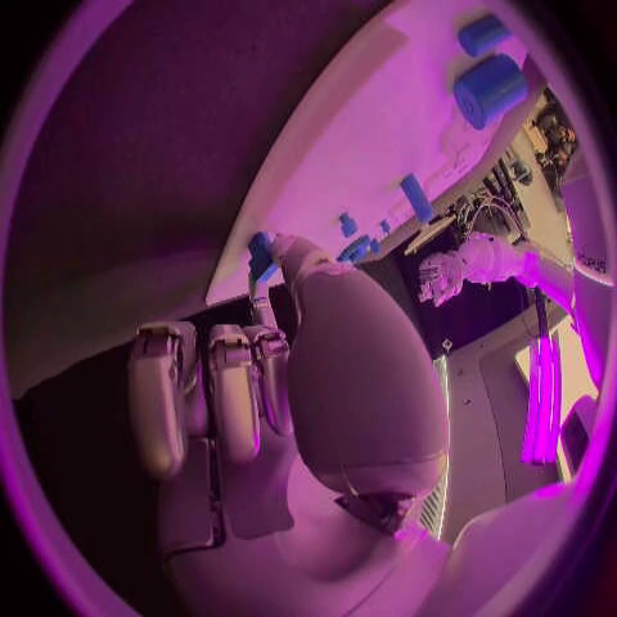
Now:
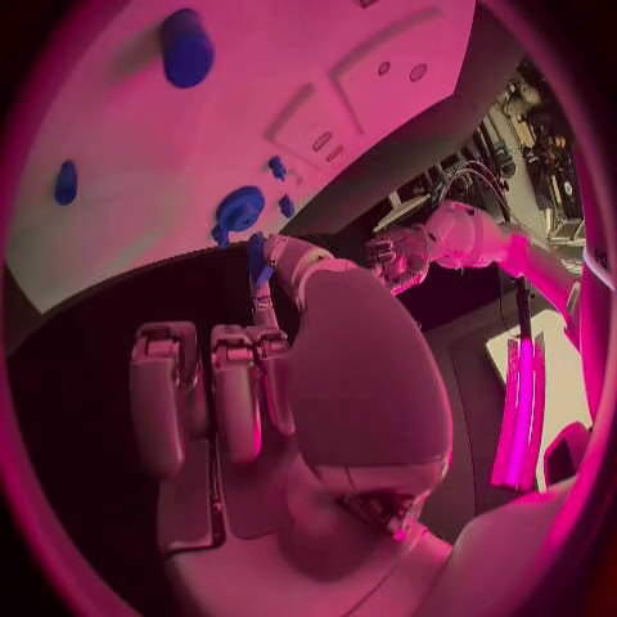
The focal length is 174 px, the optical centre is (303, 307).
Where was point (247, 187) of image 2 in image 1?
[364, 234]
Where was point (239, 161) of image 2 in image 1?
[372, 221]
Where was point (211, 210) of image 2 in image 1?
[343, 247]
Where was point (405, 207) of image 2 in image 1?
[433, 229]
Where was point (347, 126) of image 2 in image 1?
hidden
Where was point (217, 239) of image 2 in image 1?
hidden
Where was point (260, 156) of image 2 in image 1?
[380, 218]
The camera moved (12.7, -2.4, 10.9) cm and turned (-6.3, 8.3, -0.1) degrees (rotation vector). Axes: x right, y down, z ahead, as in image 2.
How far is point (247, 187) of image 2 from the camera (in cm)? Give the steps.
Same point in image 1: (364, 234)
Lens distortion: too large to triangulate
Depth ≈ 17.0 cm
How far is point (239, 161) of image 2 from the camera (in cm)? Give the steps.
Same point in image 1: (372, 221)
Lens distortion: too large to triangulate
Depth ≈ 13.1 cm
